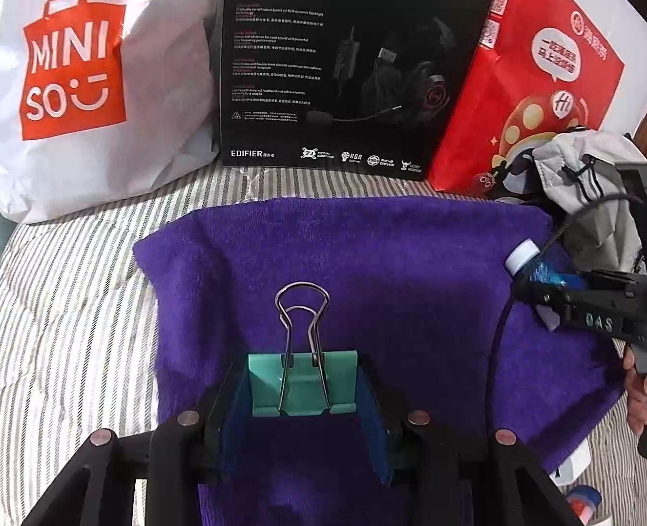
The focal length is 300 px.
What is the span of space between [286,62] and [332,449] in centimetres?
26.1

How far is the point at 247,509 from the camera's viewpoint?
3.57 inches

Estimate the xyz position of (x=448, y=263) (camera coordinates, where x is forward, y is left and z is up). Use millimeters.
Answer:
(228, -101, 1)

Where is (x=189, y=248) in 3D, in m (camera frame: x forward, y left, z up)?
(0.155, 0.074, 0.009)

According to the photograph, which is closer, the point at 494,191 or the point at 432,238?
the point at 432,238

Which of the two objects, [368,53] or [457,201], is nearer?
[368,53]

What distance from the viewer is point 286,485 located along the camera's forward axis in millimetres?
115

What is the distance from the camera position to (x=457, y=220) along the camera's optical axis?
0.23 m

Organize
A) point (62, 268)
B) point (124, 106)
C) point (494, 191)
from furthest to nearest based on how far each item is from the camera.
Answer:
point (494, 191) → point (62, 268) → point (124, 106)

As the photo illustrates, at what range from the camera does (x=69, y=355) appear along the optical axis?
0.13 metres

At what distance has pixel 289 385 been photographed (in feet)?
0.35

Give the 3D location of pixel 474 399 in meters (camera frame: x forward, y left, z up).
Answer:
(0.160, -0.099, -0.085)

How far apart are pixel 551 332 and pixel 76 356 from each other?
0.36 meters

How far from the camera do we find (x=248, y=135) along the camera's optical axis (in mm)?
243

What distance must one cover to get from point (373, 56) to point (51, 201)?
0.29 metres

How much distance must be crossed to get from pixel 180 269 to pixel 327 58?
0.19 meters

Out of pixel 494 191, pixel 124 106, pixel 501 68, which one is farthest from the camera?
pixel 494 191

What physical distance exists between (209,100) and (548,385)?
35.7cm

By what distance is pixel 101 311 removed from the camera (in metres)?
0.16

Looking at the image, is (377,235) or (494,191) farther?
(494,191)

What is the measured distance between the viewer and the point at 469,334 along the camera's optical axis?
0.19 m

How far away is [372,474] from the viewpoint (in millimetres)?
124

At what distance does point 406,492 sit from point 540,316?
0.609 ft
